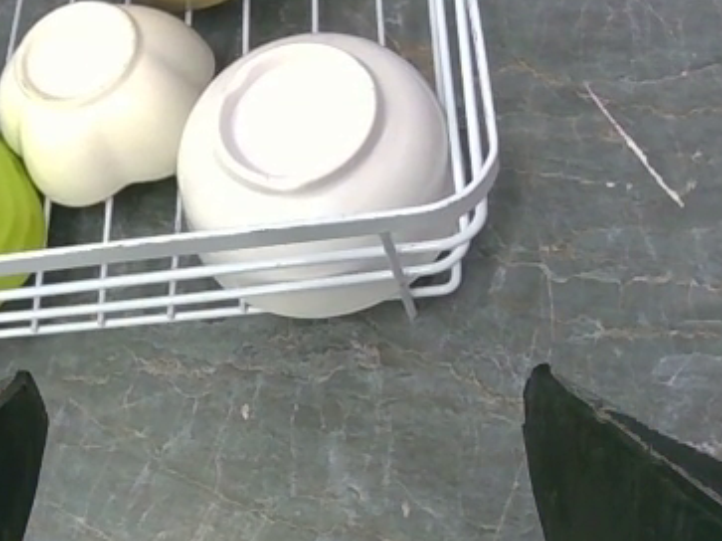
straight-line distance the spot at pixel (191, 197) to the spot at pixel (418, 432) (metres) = 0.120
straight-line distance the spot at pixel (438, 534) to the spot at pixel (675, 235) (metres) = 0.144
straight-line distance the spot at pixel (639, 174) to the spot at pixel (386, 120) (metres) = 0.117
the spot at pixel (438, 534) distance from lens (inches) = 12.0
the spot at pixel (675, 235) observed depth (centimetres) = 33.8
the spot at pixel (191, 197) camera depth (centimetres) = 30.6
